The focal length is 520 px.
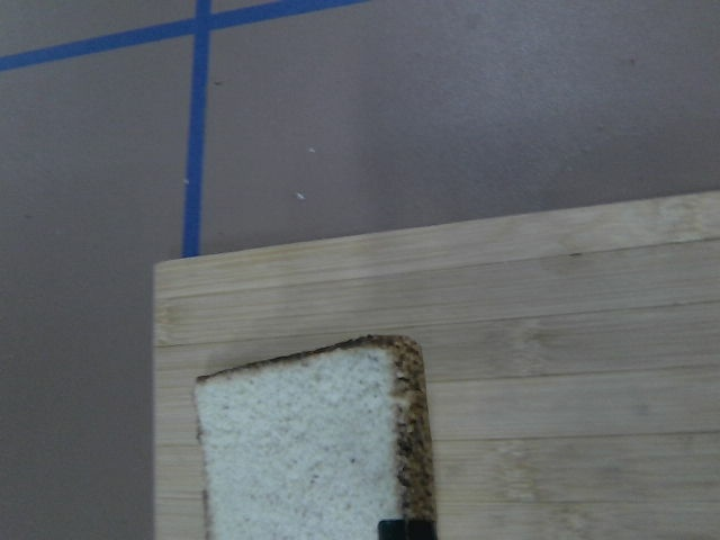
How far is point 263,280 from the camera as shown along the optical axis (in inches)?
9.50

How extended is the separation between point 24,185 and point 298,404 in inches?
9.82

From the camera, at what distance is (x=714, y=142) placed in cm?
21.9

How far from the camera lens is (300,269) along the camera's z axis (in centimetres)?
23.8

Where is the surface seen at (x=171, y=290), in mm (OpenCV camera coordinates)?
(-92, 11, 252)

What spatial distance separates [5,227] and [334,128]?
210 millimetres

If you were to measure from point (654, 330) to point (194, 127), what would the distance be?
24.6cm

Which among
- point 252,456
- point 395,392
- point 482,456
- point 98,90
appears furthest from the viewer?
point 98,90

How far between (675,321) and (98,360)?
10.69 inches

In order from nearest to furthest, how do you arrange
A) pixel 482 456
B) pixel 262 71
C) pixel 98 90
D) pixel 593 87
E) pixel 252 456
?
pixel 252 456
pixel 482 456
pixel 593 87
pixel 262 71
pixel 98 90

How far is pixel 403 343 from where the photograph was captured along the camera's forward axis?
0.163 meters

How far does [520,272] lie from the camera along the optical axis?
21.3 cm

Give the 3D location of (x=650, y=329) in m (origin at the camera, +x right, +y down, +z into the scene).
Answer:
(0.110, 0.023, 0.196)

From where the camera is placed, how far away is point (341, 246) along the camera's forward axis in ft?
0.771

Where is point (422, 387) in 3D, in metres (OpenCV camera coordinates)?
(0.019, 0.037, 0.162)

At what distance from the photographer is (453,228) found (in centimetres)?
22.3

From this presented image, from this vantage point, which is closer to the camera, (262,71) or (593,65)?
(593,65)

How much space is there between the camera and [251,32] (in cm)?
29.2

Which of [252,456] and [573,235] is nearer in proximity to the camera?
[252,456]

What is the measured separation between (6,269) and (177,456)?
165 mm

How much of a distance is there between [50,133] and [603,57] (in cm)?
31.1

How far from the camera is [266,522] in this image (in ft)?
0.574
